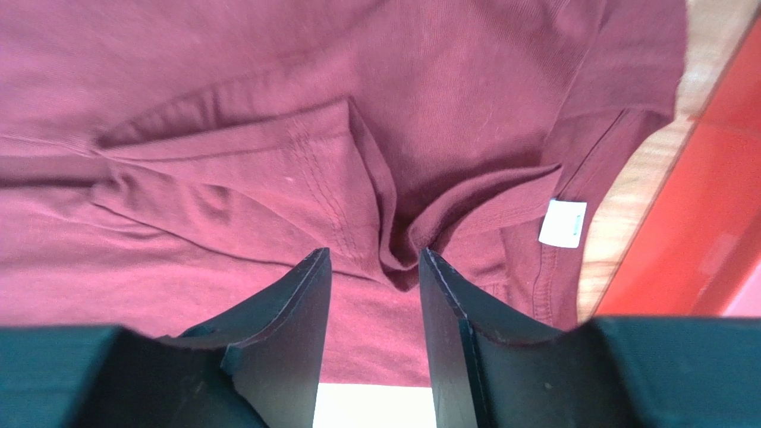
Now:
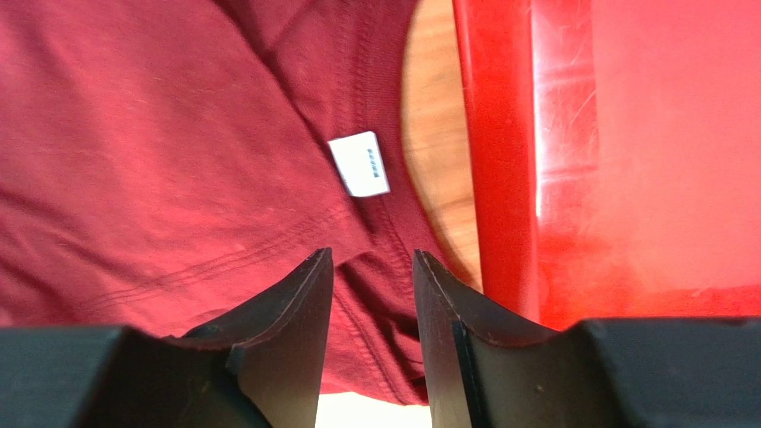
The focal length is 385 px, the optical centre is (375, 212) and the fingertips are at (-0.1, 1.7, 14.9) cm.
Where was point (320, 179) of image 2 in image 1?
[526, 223]
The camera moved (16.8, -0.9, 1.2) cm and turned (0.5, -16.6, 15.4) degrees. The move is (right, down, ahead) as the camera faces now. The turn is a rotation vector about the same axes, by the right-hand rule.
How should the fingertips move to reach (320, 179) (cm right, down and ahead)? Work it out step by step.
Match in image 1: (526, 223)
Lens distortion: small
Corrected for the turn = (526, 223) rotated by (-0.5, 16.6, -15.4) degrees = (672, 164)
Disparity in x = 672 - 320 = 352 px
Pixels from centre = 672 - 375 = 297 px
Depth = (focal length · move right - pixels from centre · move ahead) / disparity = (385 · 16.8 - 297 · 1.2) / 352 = (6468 - 356.4) / 352 = 6111.6 / 352 = 17.4 cm
Right of the camera = (x - centre x) · depth / focal length = (320 - 375) · 17.4 / 385 = -2.5 cm
Down from the camera = (y - centre y) · depth / focal length = (179 - 212) · 17.4 / 385 = -1.5 cm
From the fingertips = (right, down, depth) - fingertips = (-2.5, -1.5, 17.4) - (-0.1, 1.7, 14.9) = (-2.4, -3.2, 2.5) cm
Between the fingers? no
